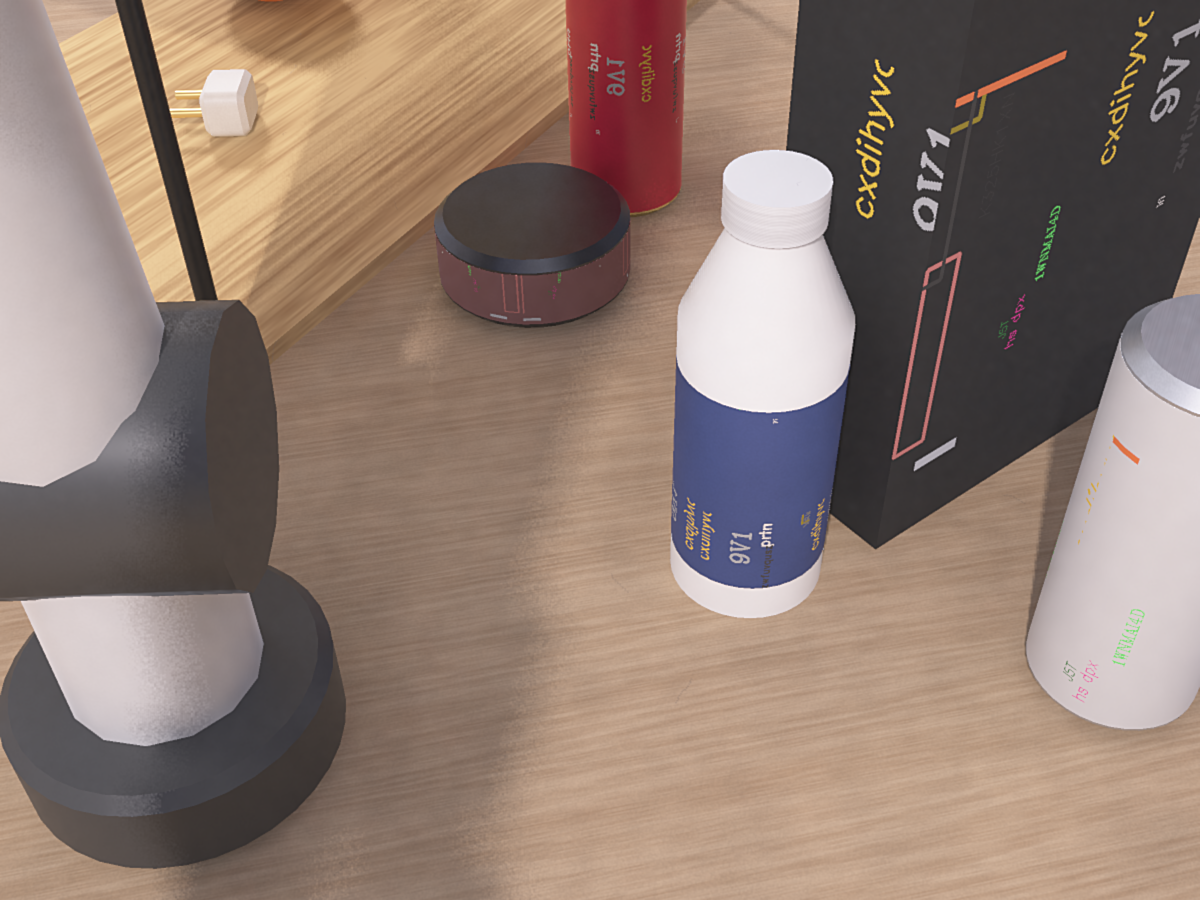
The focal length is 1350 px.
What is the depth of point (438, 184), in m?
0.65
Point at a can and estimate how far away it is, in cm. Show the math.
Location: (533, 244)
Edge pixels: (436, 245), (629, 245)
Size in pixels = 629 - 436 = 193 px
Real size ≈ 8.2 cm
Distance = focal length × real size / size in pixels = 1350 × 8.2 / 193 = 57.4 cm
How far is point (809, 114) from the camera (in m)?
0.41
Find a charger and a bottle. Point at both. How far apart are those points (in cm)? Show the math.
Charger: at (223, 103), depth ≈ 66.8 cm
Bottle: at (760, 393), depth ≈ 39.0 cm
Difference across the image ≈ 28.0 cm
Depth difference = 66.8 - 39.0 = 27.8 cm
Total distance = √(difference across the image² + depth difference²) = √(28.0² + 27.8²) = 39.5 cm
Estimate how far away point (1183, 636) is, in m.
0.39
